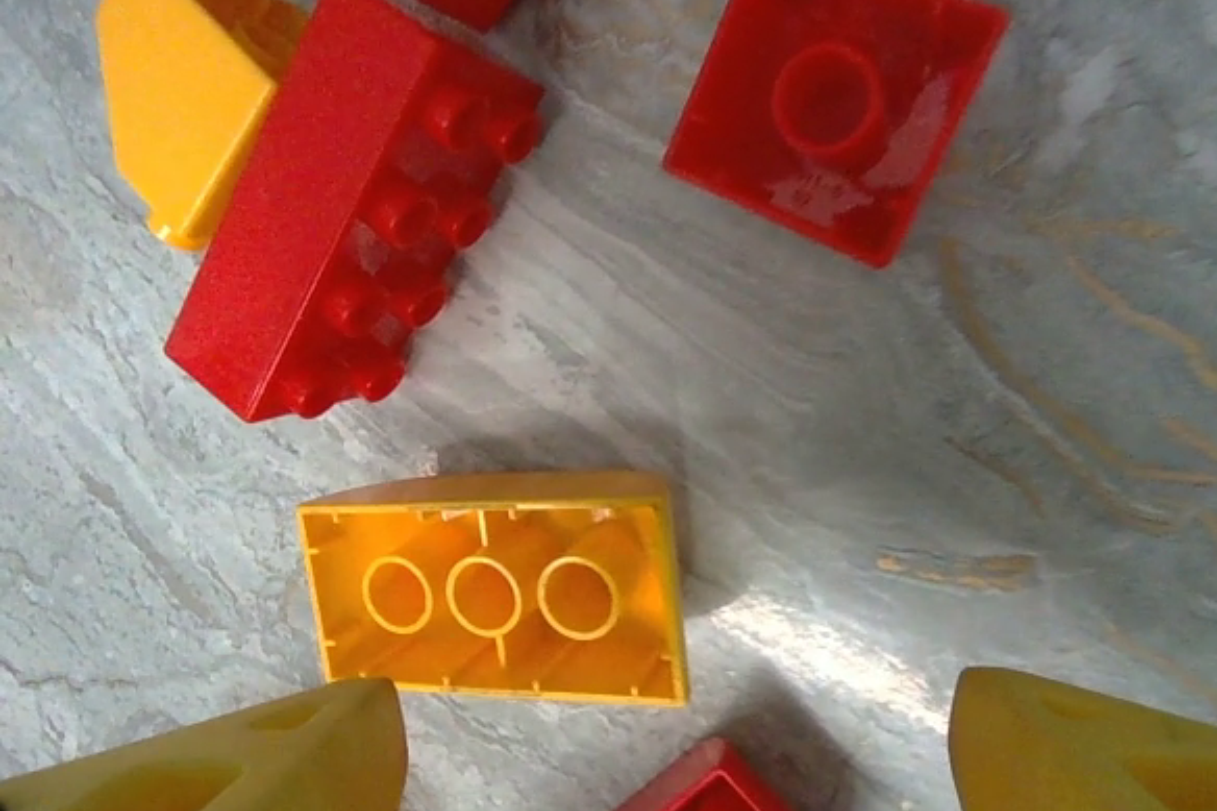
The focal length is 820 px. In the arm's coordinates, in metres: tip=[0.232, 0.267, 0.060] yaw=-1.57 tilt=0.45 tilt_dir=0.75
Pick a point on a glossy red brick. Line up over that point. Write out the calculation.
Glossy red brick: pixel (845, 65)
Spot straight below the gripper: (760, 586)
Offset right in the picture ≈ 0.017 m
Offset up in the picture ≈ 0.075 m
Picture right, in the arm's axes = (cos(yaw), sin(yaw)) = (cos(-1.57), sin(-1.57)) = (0.001, -1.000)
Picture up, in the arm's axes = (-sin(yaw), cos(yaw)) = (1.000, 0.001)
Move = offset right · picture right + offset up · picture up = 0.017 · (0.001, -1.000) + 0.075 · (1.000, 0.001) = (0.075, -0.017) m
Goal = tip + move = (0.232, 0.267) + (0.075, -0.017) = (0.307, 0.250) m
Distance to move = √(0.075² + (-0.017)²) = 0.077 m
Already lined up (within 0.02 m)? 0.077 ≥ 0.02, so no
